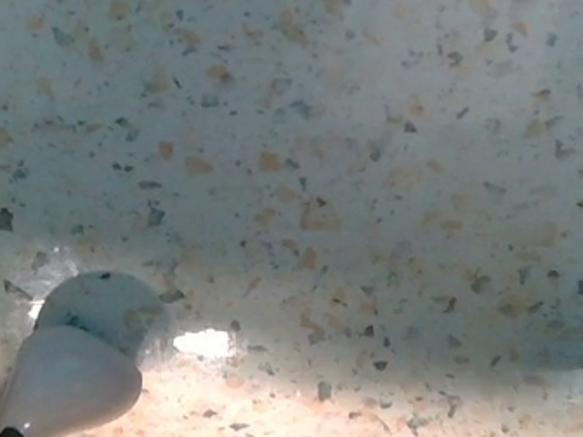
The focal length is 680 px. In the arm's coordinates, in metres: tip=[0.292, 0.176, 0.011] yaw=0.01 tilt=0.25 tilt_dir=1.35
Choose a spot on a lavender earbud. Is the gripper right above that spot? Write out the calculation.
Lavender earbud: at (56, 378)
Spot straight below the gripper: (266, 366)
Offset right in the image ≈ -0.027 m
Offset up in the image ≈ 0.004 m
Image right, in the arm's axes = (cos(yaw), sin(yaw)) = (cos(0.01), sin(0.01)) = (1.000, 0.010)
Image up, in the arm's axes = (-sin(yaw), cos(yaw)) = (-0.010, 1.000)
Move = offset right · image right + offset up · image up = -0.027 · (1.000, 0.010) + 0.004 · (-0.010, 1.000) = (-0.027, 0.004) m
New position = tip + move = (0.292, 0.176) + (-0.027, 0.004) = (0.265, 0.180) m
Distance to move = √((-0.027)² + 0.004²) = 0.027 m
Lined up (within 0.02 m)? 0.027 ≥ 0.02, so no
